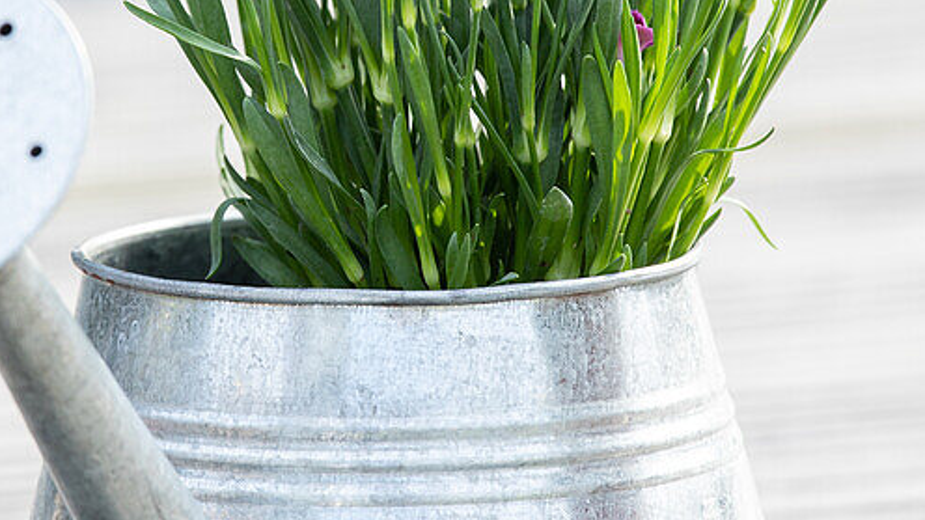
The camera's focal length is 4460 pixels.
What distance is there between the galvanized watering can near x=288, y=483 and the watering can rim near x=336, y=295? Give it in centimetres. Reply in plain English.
The real-world distance between the galvanized watering can near x=288, y=483 and the watering can rim near x=336, y=295 is approximately 4.3 centimetres.
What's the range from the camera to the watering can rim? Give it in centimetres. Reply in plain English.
The z-distance from the camera to the watering can rim is 96.8 centimetres.
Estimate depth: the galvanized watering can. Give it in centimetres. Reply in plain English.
The depth of the galvanized watering can is 97.0 centimetres.
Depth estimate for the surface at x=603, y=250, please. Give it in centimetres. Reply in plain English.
From the viewpoint of this photo, the surface at x=603, y=250 is 99.0 centimetres away.
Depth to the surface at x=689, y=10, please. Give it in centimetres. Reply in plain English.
By my estimate, the surface at x=689, y=10 is 98.4 centimetres from the camera.
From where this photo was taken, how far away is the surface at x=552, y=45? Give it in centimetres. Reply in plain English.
In this image, the depth of the surface at x=552, y=45 is roughly 98.3 centimetres.
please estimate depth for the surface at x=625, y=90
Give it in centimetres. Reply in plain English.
Looking through the camera, the surface at x=625, y=90 is about 96.8 centimetres away.
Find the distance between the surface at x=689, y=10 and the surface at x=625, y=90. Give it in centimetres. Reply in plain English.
The real-world distance between the surface at x=689, y=10 and the surface at x=625, y=90 is approximately 2.9 centimetres.
